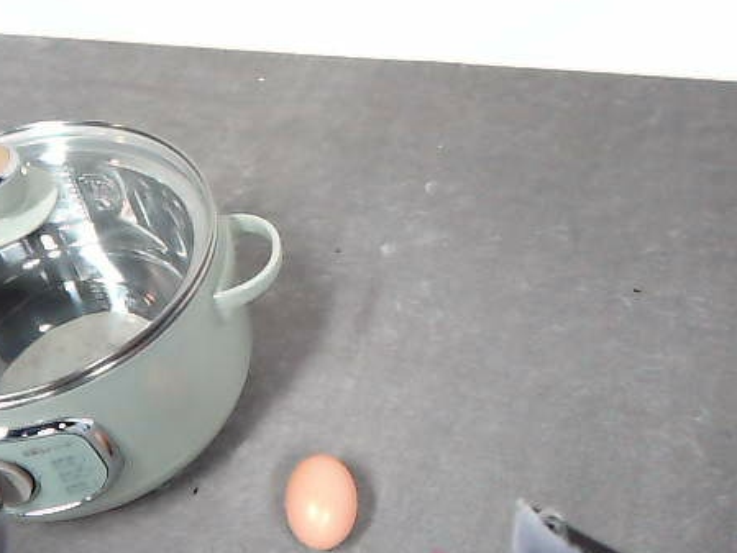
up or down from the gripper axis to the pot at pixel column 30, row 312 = down
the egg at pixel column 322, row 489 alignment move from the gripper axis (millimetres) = right 26 and down 142
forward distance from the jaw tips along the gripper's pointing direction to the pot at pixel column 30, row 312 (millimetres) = 394
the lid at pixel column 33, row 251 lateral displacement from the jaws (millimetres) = left 167
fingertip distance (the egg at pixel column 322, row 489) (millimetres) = 297
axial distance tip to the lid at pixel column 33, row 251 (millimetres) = 390
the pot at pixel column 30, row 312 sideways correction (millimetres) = left 176
